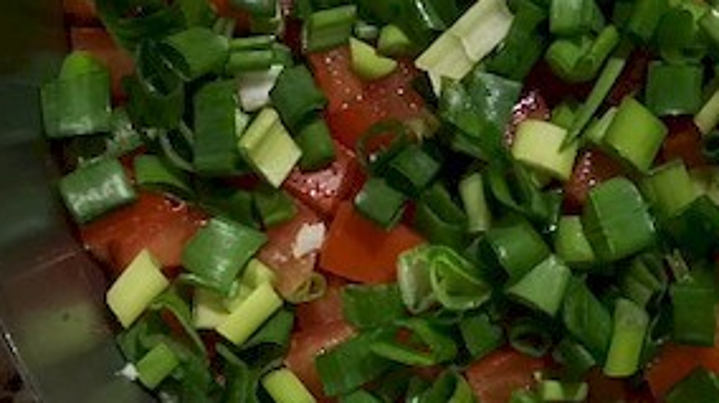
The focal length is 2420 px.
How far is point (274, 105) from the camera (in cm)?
36.5
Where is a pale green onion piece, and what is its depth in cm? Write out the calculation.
Pixel: (467, 41)
Opposite edges: (429, 74), (507, 6)
Apparent size = sqrt((507 - 429)^2 + (74 - 6)^2) = 103 px
Actual size ≈ 1.6 cm
Depth = focal length * actual size / apparent size = 2420 * 1.6 / 103 = 37.6 cm
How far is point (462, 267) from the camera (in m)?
0.359
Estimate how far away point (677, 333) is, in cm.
35.6
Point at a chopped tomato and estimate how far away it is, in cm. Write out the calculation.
Pixel: (145, 231)
Opposite edges: (84, 244), (206, 219)
Apparent size = sqrt((206 - 84)^2 + (244 - 219)^2) = 125 px
Actual size ≈ 1.9 cm
Depth = focal length * actual size / apparent size = 2420 * 1.9 / 125 = 36.8 cm
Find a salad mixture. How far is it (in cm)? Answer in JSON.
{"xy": [520, 163], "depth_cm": 36.1}
